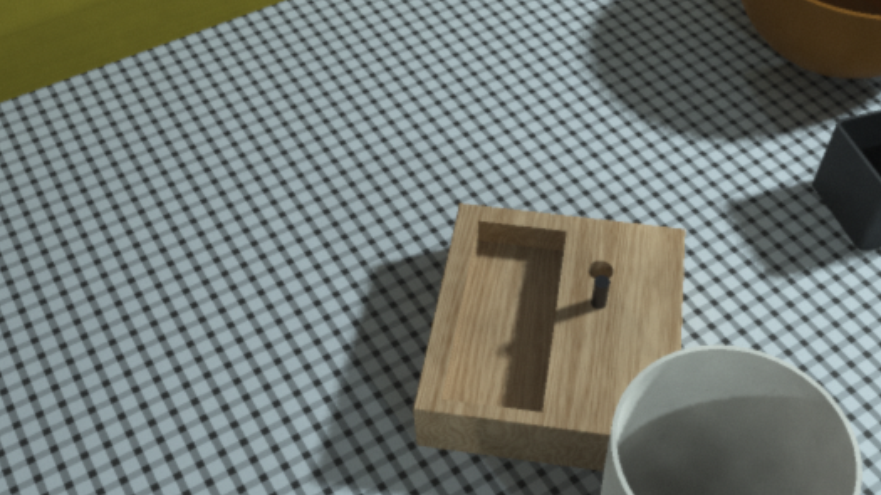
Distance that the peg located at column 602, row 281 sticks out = 17 millimetres
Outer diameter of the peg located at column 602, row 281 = 8 millimetres
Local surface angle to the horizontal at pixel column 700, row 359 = 88 degrees
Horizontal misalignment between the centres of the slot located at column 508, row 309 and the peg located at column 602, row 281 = 44 millimetres
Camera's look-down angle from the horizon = 50 degrees
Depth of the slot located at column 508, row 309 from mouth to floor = 16 millimetres
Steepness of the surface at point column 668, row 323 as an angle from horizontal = 0 degrees
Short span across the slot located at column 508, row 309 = 46 millimetres
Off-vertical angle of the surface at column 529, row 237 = 1 degree
